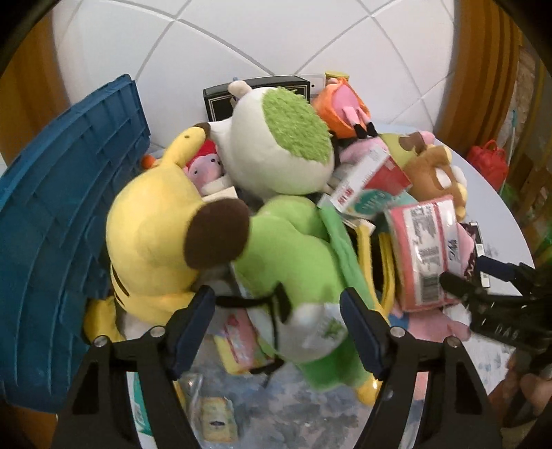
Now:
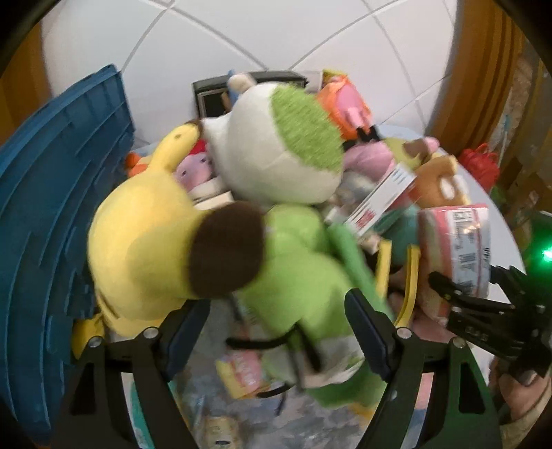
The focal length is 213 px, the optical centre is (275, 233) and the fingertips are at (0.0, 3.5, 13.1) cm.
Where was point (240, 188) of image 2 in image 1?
[243, 182]
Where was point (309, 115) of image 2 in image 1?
[295, 113]
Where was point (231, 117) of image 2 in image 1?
[232, 119]
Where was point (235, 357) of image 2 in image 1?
[231, 334]
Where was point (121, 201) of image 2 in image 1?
[134, 192]
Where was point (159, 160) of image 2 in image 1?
[170, 157]
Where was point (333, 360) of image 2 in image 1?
[316, 329]
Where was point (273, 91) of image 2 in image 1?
[264, 94]
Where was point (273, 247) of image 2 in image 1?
[267, 231]
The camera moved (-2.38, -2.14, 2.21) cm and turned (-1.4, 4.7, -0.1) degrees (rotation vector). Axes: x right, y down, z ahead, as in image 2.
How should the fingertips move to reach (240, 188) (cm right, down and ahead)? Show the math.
In image 1: (243, 182)
Lens distortion: small
With the camera's turn undone = (243, 182) rotated by (1.4, -4.7, 0.1) degrees = (225, 176)
Disparity in x = 225 − 240 = -15 px
Pixels from centre = 225 − 275 = -50 px
Depth = (focal length × move right − pixels from centre × move ahead) / disparity = (213 × (-2.38) − (-50) × 2.21) / (-15) = (-506.94 − (-110.5)) / (-15) = -396.44 / (-15) = 26.4 cm
Right of the camera ≈ -4.5 cm
Down from the camera ≈ -5.8 cm
Offset = (right, down, depth) − fingertips = (-4.5, -5.8, 26.4) − (0.0, 3.5, 13.1) = (-4.5, -9.3, 13.3) cm
If I closed now, would that point be between the fingertips? no
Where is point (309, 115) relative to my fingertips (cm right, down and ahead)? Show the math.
In image 1: (295, 113)
Lens distortion: large, but it mostly cancels out here
With the camera's turn undone = (295, 113) rotated by (1.4, -4.7, 0.1) degrees = (278, 107)
Disparity in x = 278 − 309 = -31 px
Pixels from centre = 278 − 275 = 3 px
Depth = (focal length × move right − pixels from centre × move ahead) / disparity = (213 × (-2.38) − 3 × 2.21) / (-31) = (-506.94 − 6.63) / (-31) = -513.57 / (-31) = 16.6 cm
Right of the camera ≈ 3.0 cm
Down from the camera ≈ -10.5 cm
Offset = (right, down, depth) − fingertips = (3.0, -10.5, 16.6) − (0.0, 3.5, 13.1) = (3.0, -14.0, 3.5) cm
If I closed now, would that point be between the fingertips? no
